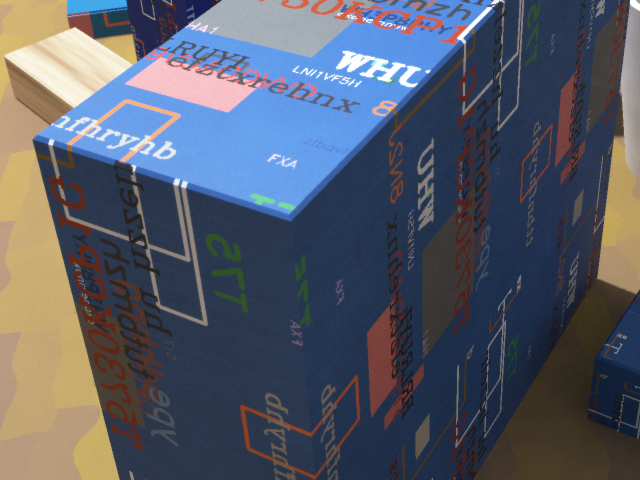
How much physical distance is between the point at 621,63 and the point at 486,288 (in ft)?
0.340

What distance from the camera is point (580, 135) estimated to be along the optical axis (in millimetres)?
343

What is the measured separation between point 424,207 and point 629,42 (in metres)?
0.212

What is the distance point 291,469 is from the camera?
0.240m

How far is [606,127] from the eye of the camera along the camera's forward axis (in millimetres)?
367

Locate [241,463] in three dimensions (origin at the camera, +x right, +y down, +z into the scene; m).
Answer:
(-0.017, 0.049, 0.249)

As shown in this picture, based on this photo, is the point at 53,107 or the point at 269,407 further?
the point at 53,107

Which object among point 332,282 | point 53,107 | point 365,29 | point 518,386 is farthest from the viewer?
point 53,107

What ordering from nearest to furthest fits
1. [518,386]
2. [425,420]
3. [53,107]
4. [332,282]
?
[332,282]
[425,420]
[518,386]
[53,107]

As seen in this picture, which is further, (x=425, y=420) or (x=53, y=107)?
(x=53, y=107)

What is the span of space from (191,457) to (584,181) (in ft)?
0.551

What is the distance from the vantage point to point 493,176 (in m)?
0.283

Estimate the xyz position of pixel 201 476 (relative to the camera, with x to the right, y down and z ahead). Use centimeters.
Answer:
(-2.7, 5.5, 26.2)

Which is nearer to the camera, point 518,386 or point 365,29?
point 365,29

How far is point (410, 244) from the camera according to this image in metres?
0.247

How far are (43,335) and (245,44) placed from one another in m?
0.201

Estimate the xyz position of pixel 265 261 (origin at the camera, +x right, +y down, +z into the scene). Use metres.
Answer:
(-0.010, 0.004, 0.206)

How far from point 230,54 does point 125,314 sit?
0.196 ft

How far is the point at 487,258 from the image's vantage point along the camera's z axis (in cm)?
29.7

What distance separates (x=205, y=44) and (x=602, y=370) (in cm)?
17.1

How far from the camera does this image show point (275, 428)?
23.5cm

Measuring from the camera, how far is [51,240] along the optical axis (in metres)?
0.456

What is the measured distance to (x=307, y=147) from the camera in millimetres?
212
